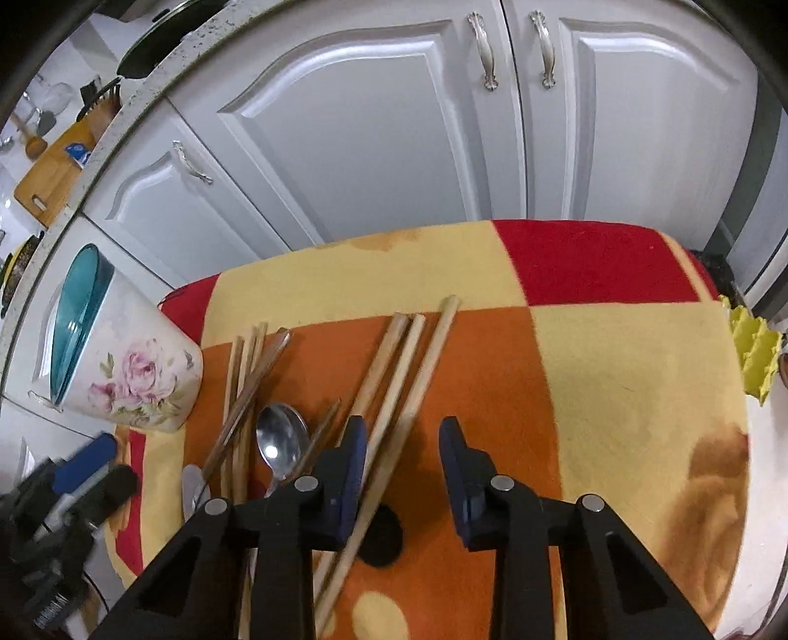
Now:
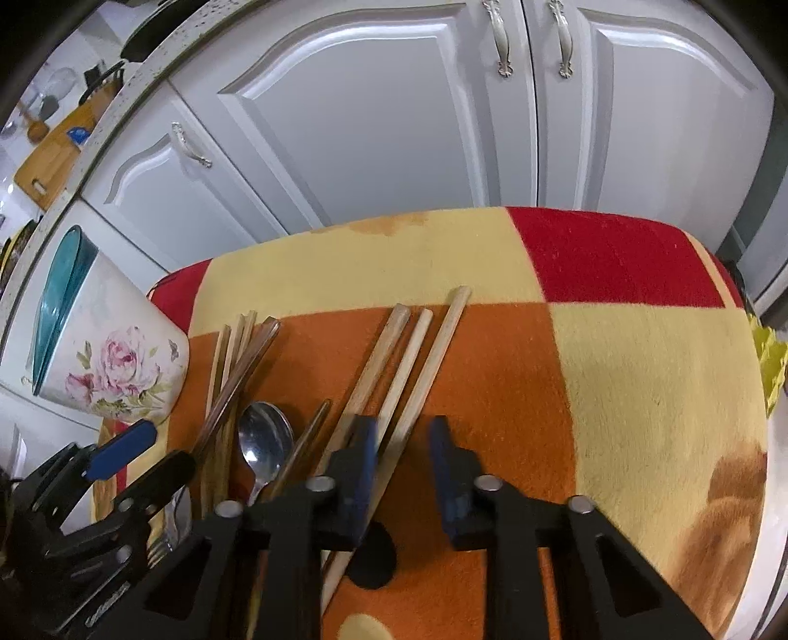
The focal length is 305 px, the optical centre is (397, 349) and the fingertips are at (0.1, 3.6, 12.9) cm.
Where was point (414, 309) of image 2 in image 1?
[411, 316]
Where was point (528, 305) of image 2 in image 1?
[512, 310]
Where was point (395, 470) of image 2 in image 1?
[397, 464]
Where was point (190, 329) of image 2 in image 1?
[203, 340]
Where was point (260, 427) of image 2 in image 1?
[278, 426]
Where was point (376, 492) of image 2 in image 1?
[380, 483]
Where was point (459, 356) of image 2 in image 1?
[452, 358]
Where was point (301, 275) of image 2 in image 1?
[308, 289]
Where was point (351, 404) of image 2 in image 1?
[357, 405]
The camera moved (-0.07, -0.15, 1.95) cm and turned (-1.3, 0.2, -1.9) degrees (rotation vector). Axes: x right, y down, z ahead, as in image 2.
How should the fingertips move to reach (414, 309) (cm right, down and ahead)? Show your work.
In image 1: (411, 316)
Lens distortion: small
Without the rotation = (411, 316) rotated by (1.3, -0.2, 1.9) degrees = (411, 309)
Shift in x = 411 − 414 = -3 px, too small to triangulate
Estimated depth ≈ 15.3 cm
Right of the camera = (x − centre x) × depth / focal length = (414 − 397) × 15.3 / 305 = 0.9 cm
Down from the camera = (y − centre y) × depth / focal length = (309 − 349) × 15.3 / 305 = -2.0 cm
Offset = (right, down, depth) − fingertips = (0.9, -2.0, 15.3) − (0.1, 3.6, 12.9) = (0.8, -5.6, 2.4) cm
Between the fingers? no
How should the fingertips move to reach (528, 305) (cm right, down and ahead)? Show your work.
In image 1: (512, 310)
Lens distortion: too large to triangulate
Estimated depth ≈ 13.5 cm
Right of the camera ≈ 6.3 cm
Down from the camera ≈ -2.1 cm
Offset = (right, down, depth) − fingertips = (6.3, -2.1, 13.5) − (0.1, 3.6, 12.9) = (6.2, -5.7, 0.6) cm
Between the fingers? no
